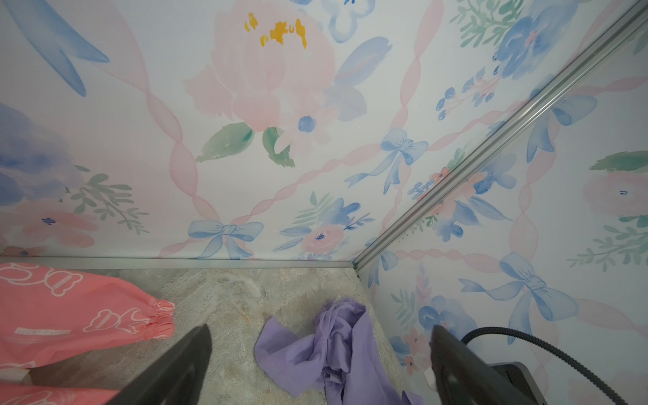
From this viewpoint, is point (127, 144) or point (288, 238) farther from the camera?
point (288, 238)

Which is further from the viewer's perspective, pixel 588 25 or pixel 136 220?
pixel 588 25

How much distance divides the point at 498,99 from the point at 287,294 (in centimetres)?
62.8

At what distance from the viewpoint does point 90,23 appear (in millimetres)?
204

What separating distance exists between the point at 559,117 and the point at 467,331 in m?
0.516

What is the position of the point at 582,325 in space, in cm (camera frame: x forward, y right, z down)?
(44.1, 51.5, 21.4)

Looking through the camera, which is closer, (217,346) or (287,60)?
(287,60)

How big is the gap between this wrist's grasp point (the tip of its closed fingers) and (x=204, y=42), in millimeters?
291

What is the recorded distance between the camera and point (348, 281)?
0.708m

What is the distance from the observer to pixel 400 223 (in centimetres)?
72.6

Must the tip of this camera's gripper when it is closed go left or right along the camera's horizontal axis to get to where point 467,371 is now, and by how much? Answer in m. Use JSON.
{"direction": "right", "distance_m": 0.047}

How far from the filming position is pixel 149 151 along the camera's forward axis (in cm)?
29.7

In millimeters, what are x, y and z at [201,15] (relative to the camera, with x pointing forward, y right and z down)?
(228, -118, -182)

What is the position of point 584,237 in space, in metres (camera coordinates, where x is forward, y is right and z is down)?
(0.457, 0.538, 0.054)

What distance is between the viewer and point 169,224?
0.393 m

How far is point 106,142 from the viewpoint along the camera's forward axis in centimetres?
27.1

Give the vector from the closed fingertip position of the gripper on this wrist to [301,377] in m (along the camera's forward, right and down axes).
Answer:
(0.303, -0.030, 0.228)

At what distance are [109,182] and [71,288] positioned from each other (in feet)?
0.439

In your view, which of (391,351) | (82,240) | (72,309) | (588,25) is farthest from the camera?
(391,351)

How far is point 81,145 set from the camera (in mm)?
263

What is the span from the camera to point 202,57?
0.252 meters

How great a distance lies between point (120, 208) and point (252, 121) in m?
0.231

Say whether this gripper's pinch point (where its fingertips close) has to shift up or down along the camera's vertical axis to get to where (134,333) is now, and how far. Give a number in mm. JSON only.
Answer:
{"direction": "down", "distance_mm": 97}

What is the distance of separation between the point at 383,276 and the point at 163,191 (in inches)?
26.34

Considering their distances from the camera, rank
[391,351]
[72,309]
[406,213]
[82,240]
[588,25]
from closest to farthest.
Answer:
[72,309] < [82,240] < [588,25] < [391,351] < [406,213]

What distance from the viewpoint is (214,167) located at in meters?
0.351

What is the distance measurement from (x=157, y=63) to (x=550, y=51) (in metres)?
0.676
